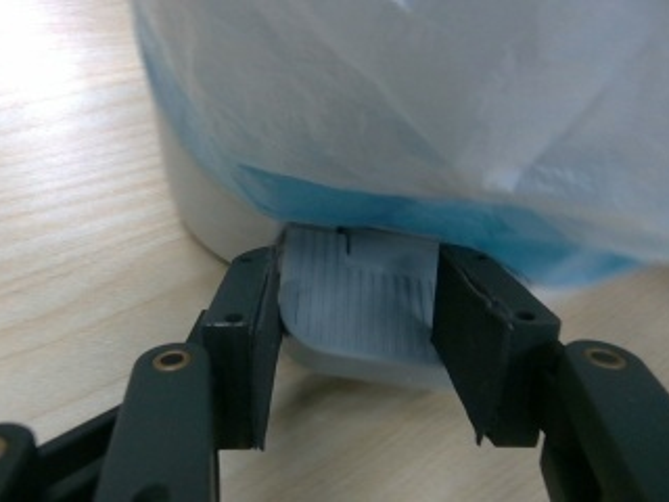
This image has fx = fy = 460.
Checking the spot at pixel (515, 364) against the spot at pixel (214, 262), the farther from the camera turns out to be the spot at pixel (214, 262).
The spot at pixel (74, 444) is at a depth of 6.1cm.
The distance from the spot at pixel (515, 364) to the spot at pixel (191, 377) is 5.1cm.
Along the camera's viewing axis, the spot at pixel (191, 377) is 6.4cm out.
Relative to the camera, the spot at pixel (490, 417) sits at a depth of 7.7cm.
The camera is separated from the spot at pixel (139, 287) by 13.9cm.
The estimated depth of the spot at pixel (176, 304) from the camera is 13.8cm.
